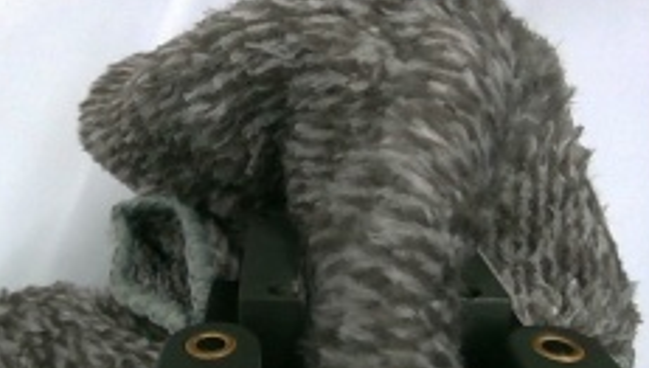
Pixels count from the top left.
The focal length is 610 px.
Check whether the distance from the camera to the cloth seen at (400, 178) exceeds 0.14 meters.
no
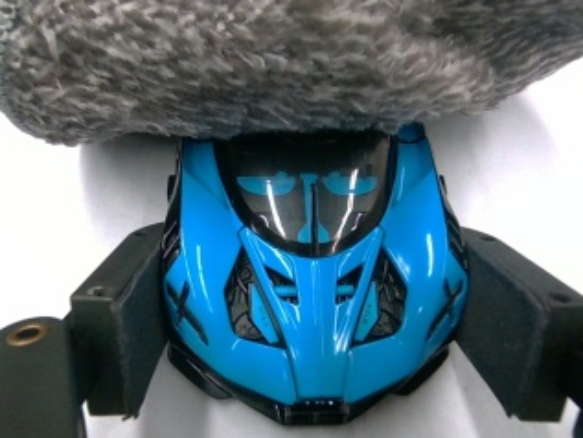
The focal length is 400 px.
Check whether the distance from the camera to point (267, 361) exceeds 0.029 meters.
yes
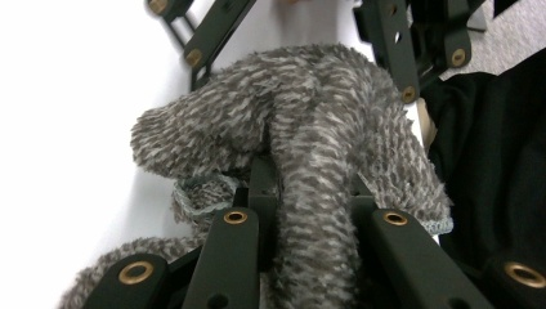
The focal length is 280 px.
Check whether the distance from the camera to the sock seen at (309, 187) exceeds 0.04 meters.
yes
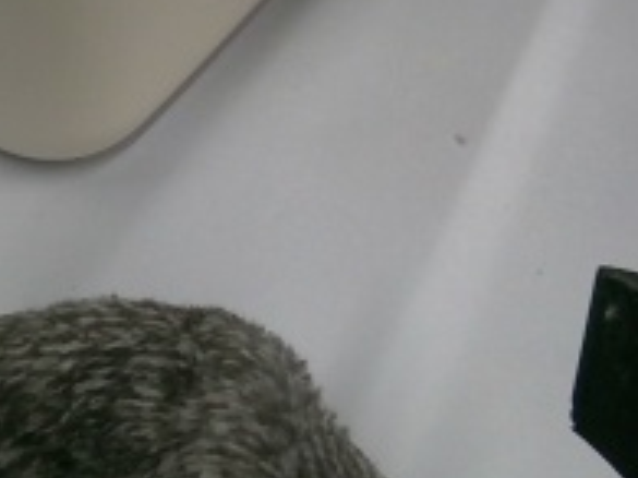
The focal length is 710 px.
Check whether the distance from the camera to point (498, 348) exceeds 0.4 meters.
no
